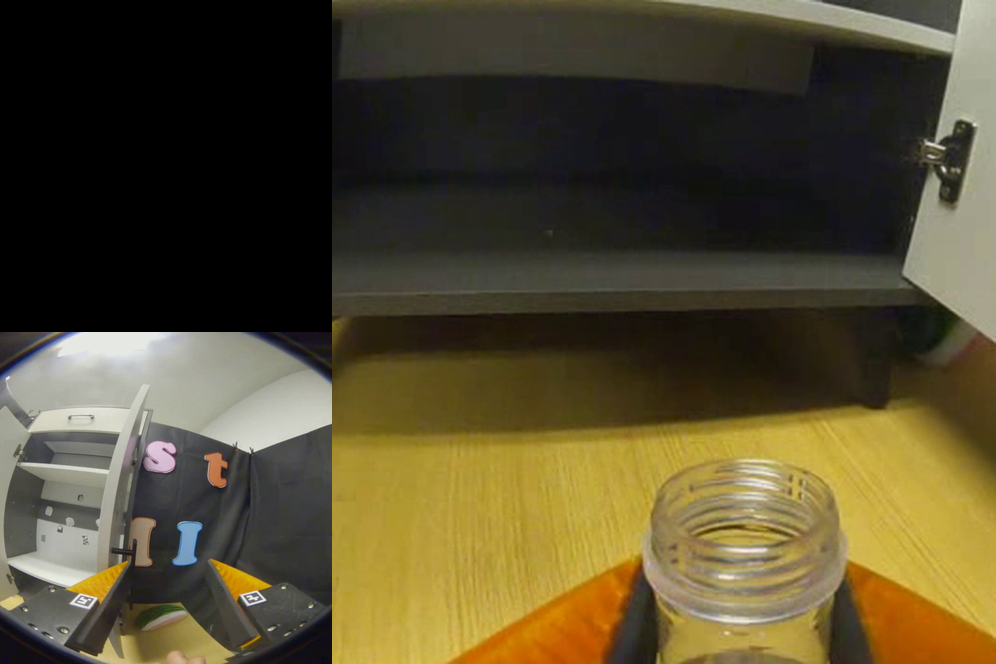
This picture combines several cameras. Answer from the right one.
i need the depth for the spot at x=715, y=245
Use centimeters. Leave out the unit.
40.6
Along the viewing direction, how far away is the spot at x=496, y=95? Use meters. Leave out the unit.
0.519
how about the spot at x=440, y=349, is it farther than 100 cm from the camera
No.
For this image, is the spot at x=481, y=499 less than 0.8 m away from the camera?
Yes.
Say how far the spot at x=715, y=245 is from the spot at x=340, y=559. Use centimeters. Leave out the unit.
32.9
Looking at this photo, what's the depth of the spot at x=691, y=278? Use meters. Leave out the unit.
0.353
